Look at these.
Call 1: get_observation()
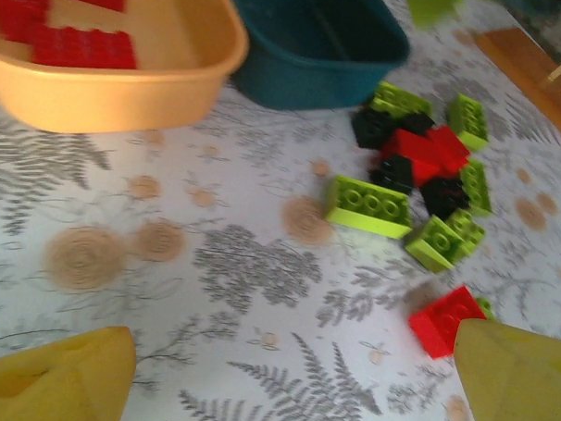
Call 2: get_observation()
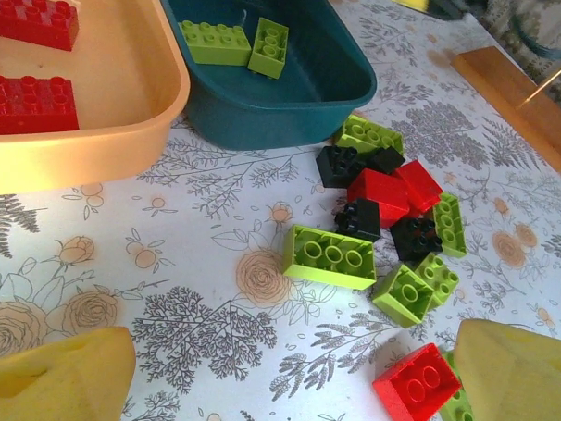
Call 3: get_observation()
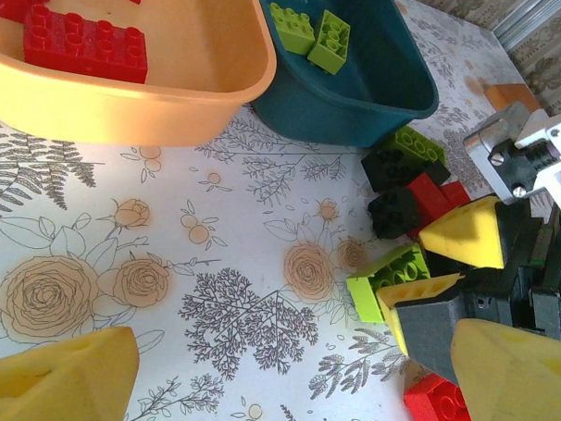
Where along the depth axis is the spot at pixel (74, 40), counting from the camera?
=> 207 mm.
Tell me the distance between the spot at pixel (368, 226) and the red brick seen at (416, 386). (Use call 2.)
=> 108 mm.
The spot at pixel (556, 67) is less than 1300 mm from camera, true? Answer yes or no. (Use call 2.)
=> Yes.
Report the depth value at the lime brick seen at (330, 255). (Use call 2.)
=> 262 mm.
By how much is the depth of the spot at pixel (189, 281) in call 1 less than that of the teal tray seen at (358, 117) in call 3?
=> 41 mm.
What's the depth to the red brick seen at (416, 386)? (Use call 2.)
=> 223 mm.
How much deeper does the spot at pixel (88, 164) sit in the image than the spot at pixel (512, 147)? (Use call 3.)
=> 44 mm.
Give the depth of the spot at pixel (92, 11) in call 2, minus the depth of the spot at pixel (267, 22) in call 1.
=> -57 mm.
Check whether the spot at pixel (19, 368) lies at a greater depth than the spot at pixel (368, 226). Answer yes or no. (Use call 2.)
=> No.
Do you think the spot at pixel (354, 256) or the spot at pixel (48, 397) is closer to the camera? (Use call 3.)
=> The spot at pixel (48, 397).
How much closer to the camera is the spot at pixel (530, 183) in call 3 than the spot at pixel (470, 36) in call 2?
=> 449 mm.
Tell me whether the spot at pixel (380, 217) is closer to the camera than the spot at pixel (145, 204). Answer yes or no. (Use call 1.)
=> No.
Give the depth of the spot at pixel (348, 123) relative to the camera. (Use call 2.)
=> 342 mm.
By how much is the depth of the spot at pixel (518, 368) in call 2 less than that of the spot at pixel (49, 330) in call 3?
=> 95 mm.
